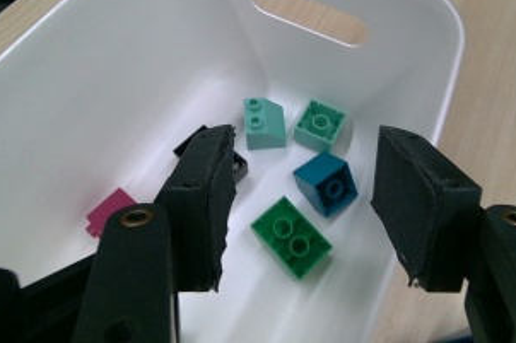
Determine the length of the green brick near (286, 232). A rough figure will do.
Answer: 5 cm
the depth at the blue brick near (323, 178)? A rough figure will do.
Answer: 26 cm
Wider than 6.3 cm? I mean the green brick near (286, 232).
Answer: no
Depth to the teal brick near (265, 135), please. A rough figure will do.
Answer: 28 cm
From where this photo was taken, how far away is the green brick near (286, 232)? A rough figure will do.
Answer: 25 cm
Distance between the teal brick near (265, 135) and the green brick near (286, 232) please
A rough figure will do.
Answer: 7 cm
